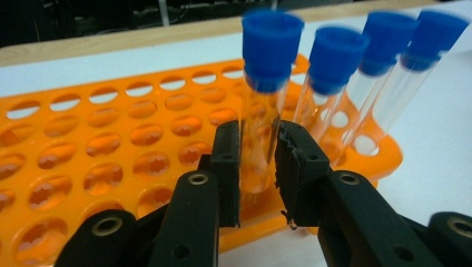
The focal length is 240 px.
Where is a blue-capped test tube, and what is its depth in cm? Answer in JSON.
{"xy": [441, 27], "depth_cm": 8.5}
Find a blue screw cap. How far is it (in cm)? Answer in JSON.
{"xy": [391, 27], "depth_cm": 7.7}
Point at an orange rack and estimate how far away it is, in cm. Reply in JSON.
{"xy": [104, 139], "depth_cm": 13.3}
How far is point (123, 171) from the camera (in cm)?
12.0
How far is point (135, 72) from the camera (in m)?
0.257
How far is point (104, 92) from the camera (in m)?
0.163
